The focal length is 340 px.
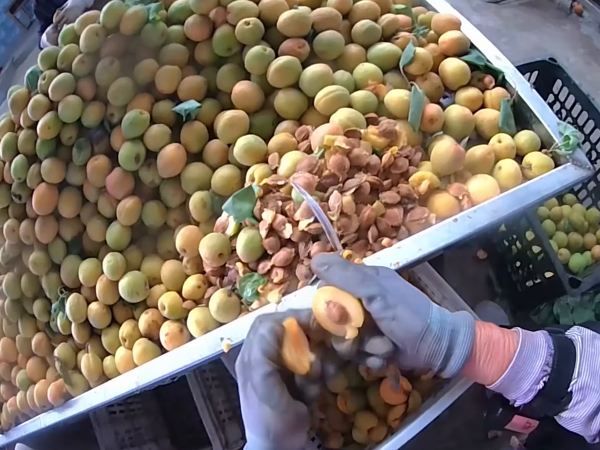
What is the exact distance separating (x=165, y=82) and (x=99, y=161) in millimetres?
139

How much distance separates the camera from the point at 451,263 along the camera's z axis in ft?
2.518

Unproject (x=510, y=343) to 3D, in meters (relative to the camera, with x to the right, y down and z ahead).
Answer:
(0.161, 0.091, 0.216)

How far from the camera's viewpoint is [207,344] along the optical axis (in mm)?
364

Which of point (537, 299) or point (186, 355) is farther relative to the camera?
point (537, 299)

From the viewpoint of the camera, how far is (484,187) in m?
0.344

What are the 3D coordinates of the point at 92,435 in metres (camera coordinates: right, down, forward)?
(-0.538, 0.467, 0.597)

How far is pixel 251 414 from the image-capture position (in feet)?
0.757

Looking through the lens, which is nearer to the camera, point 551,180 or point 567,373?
point 567,373

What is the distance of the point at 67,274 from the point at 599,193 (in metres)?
1.102

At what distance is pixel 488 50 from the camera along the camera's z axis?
1.283 feet

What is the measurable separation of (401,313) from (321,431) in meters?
0.448

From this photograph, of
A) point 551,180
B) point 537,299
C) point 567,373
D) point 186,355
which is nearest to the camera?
point 567,373

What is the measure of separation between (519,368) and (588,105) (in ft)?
2.214

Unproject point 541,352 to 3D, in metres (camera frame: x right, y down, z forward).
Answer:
(0.185, 0.098, 0.204)

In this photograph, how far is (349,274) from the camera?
9.65 inches

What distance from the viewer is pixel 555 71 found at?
1.912 feet

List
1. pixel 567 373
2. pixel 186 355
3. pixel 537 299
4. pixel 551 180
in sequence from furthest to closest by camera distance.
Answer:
1. pixel 537 299
2. pixel 186 355
3. pixel 551 180
4. pixel 567 373

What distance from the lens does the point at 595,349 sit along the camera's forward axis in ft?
0.620

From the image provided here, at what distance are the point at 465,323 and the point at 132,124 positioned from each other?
43.8 centimetres

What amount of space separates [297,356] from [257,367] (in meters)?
0.034

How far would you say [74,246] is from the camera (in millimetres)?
454
